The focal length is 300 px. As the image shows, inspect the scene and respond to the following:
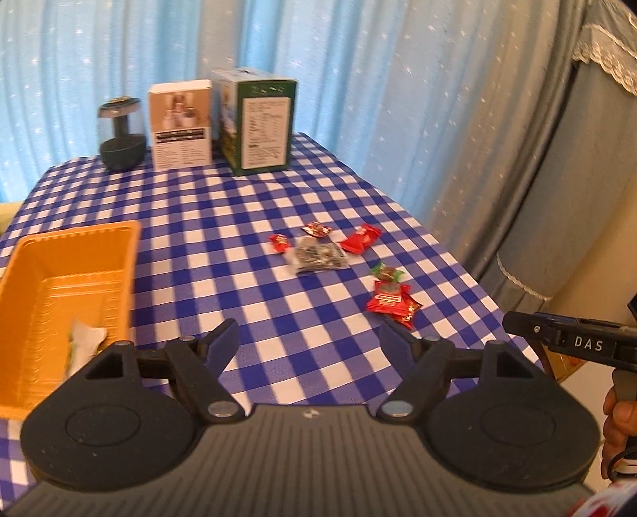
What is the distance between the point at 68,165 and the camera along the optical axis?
1.922 ft

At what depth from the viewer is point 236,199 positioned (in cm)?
53.0

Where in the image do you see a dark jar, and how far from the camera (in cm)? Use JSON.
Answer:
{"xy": [122, 139], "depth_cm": 55.5}

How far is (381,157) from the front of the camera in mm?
1002

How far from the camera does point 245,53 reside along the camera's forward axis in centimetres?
72.8

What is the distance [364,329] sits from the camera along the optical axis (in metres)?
0.35

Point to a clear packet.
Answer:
(319,257)

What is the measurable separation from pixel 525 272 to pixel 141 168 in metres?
1.43

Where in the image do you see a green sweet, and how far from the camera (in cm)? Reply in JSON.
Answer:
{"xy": [386, 273], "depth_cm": 41.6}

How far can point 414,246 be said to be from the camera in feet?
1.62

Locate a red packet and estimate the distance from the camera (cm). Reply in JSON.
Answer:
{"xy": [360, 239], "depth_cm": 44.9}

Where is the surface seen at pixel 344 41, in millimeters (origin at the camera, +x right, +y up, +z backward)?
(105, 652, -749)

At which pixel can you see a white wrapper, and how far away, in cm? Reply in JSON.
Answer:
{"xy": [86, 338], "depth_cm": 25.7}

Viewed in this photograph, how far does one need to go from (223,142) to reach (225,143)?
29 mm

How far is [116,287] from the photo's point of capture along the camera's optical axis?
1.123 feet

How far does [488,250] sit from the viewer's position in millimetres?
1245

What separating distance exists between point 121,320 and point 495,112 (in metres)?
1.31

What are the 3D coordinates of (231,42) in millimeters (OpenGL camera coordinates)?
(-209, 554, -626)

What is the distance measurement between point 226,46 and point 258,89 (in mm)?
299

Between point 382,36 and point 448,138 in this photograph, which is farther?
point 448,138

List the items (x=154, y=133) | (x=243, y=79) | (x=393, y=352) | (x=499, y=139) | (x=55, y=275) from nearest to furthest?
(x=393, y=352) < (x=55, y=275) < (x=243, y=79) < (x=154, y=133) < (x=499, y=139)

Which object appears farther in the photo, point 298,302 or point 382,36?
point 382,36

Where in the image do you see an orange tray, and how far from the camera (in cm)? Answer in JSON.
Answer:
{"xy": [131, 263], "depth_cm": 30.0}
